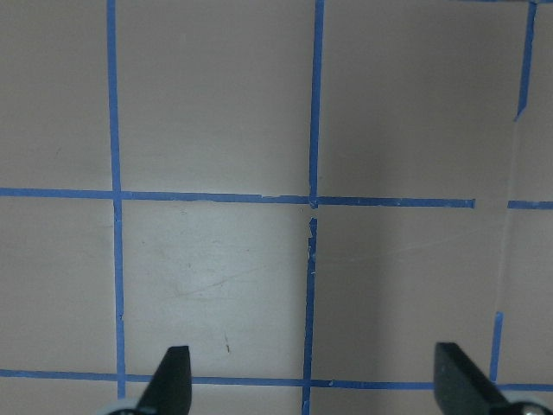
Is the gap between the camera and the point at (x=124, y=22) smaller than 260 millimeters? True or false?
false
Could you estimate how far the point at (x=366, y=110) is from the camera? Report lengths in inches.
approx. 18.6 inches
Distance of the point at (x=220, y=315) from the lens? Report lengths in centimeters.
approx. 50.7 centimeters
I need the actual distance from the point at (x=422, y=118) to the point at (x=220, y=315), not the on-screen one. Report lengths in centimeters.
approx. 34.4 centimeters
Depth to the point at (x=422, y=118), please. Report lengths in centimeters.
approx. 47.3 centimeters
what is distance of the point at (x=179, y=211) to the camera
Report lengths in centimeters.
approx. 49.0 centimeters
